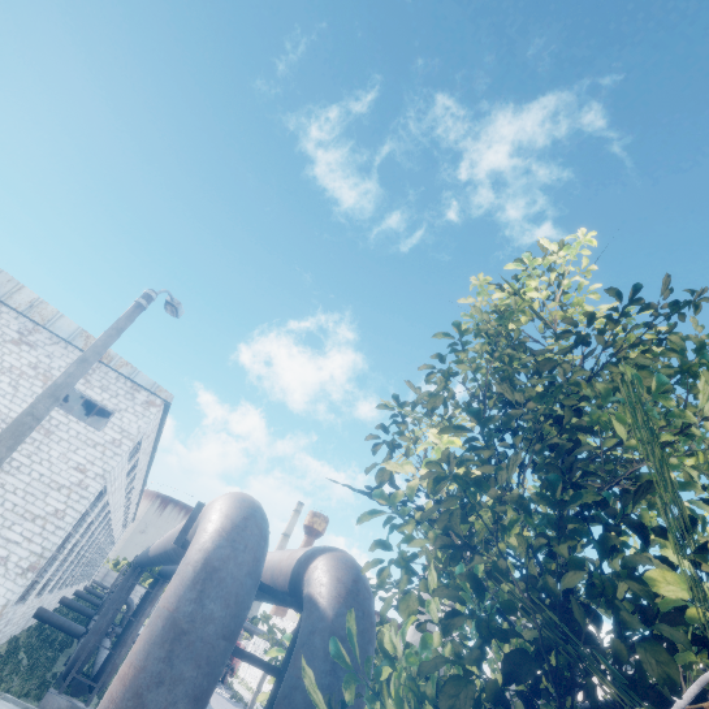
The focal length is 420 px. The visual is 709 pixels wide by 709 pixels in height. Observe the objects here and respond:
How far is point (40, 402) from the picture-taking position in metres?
6.74

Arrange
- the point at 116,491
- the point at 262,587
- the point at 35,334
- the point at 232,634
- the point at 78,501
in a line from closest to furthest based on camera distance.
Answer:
the point at 232,634
the point at 262,587
the point at 78,501
the point at 35,334
the point at 116,491

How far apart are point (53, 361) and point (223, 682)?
40.1m

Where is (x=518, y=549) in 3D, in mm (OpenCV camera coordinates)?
(802, 965, 2111)

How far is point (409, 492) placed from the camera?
10.1ft

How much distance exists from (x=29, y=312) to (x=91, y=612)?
1067 inches

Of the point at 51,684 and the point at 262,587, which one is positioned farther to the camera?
the point at 51,684

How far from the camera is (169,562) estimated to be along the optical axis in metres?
6.47

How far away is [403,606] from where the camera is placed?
3071mm

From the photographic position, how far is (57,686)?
1569 centimetres

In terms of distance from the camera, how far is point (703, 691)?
1.85 meters

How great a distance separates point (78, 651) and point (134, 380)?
10.4m

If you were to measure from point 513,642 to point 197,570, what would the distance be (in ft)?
6.35

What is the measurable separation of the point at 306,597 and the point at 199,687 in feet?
3.48

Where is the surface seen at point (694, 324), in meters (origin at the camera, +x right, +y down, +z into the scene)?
(3.21, -0.28, 4.16)

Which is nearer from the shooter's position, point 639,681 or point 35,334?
point 639,681

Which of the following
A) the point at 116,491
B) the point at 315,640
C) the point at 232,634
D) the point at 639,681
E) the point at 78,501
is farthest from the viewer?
the point at 116,491

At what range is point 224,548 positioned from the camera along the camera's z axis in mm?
2861

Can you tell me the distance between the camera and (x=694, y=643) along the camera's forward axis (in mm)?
1915

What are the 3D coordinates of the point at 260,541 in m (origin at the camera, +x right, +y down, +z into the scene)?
(-0.72, 1.42, 3.12)

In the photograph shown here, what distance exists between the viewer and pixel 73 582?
114 feet

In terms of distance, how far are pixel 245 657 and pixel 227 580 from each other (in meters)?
1.14

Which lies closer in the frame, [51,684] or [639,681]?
[639,681]
